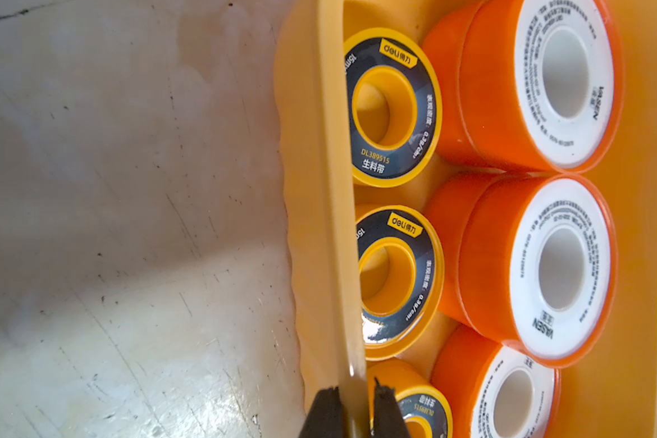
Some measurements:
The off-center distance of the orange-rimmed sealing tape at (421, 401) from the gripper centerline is 3 centimetres to the right.
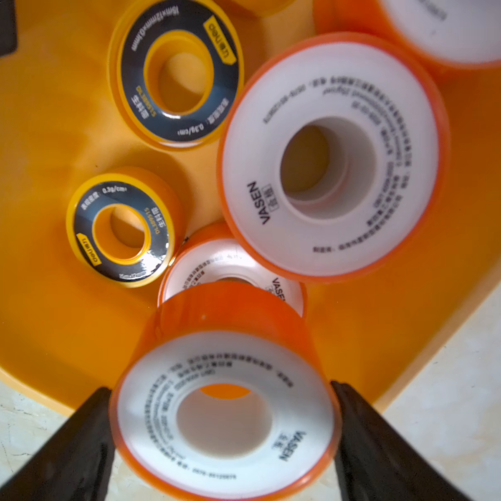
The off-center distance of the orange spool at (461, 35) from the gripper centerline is 7 centimetres to the right.
